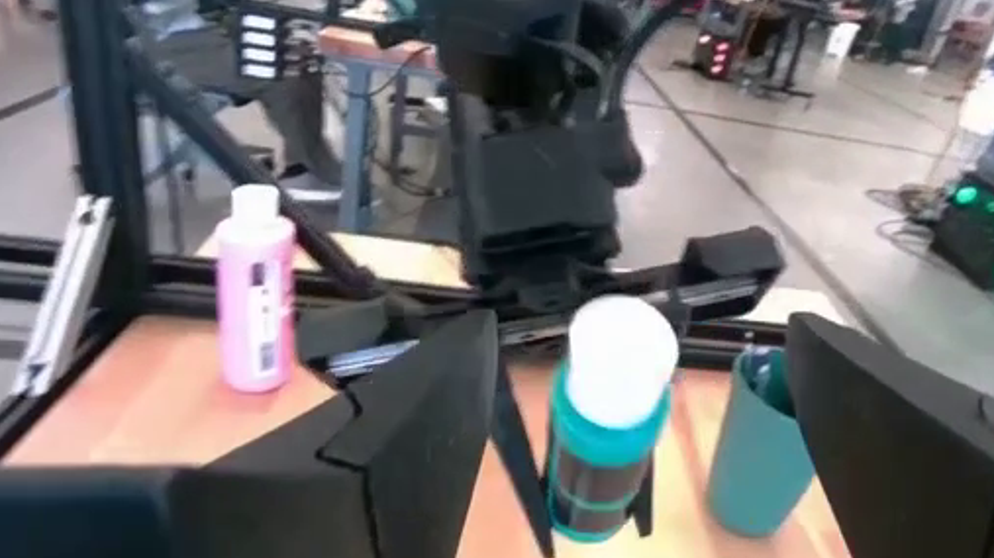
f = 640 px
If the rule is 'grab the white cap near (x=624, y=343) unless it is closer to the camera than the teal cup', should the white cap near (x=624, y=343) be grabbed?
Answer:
no
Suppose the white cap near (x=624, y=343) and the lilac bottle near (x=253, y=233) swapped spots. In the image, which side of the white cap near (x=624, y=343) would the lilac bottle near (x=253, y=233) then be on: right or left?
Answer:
right
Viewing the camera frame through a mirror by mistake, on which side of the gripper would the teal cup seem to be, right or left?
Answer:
left
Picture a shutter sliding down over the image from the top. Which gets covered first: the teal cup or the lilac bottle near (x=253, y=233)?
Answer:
the lilac bottle
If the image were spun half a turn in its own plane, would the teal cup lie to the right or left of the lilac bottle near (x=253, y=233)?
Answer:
left
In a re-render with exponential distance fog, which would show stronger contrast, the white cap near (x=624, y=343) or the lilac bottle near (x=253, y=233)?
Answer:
the white cap
